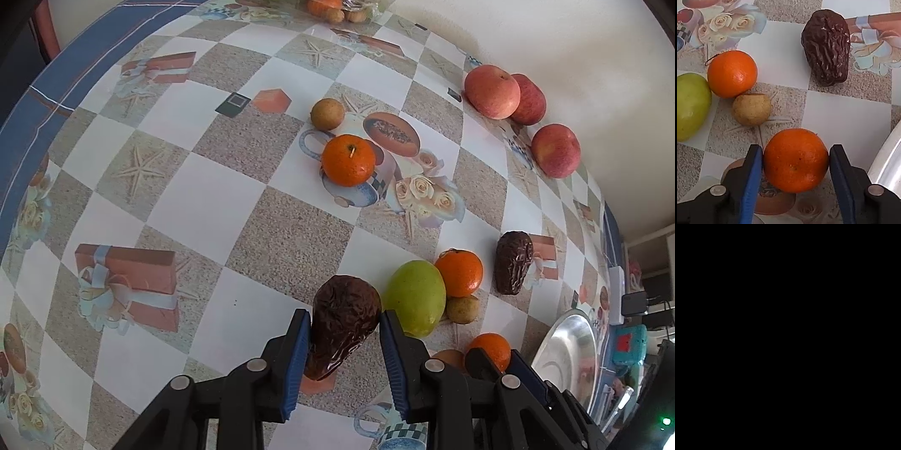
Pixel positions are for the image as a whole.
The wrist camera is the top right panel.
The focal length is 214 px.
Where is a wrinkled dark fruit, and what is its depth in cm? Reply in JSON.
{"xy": [826, 48], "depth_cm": 14.7}
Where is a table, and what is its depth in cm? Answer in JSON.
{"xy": [850, 3], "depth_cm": 19.0}
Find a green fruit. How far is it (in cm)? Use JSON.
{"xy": [682, 105], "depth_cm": 12.6}
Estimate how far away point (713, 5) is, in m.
0.203
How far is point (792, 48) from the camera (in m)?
0.178
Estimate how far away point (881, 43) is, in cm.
17.5
